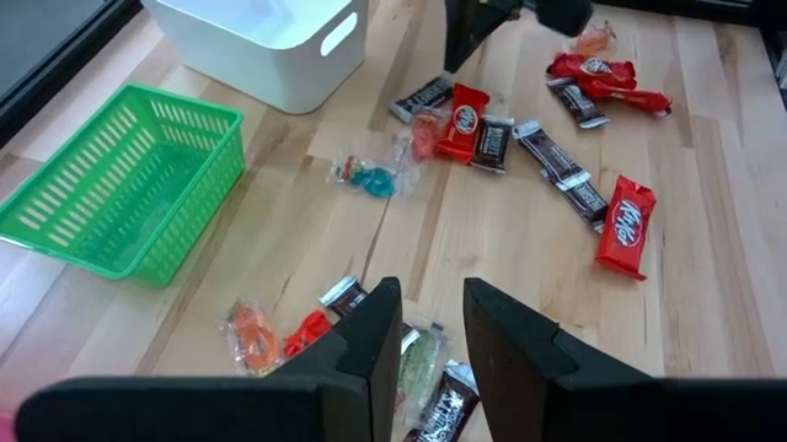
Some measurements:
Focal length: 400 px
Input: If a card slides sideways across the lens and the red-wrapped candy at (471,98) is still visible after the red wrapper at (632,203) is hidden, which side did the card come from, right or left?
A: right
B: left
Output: A
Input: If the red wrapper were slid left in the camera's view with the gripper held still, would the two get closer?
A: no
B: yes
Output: B
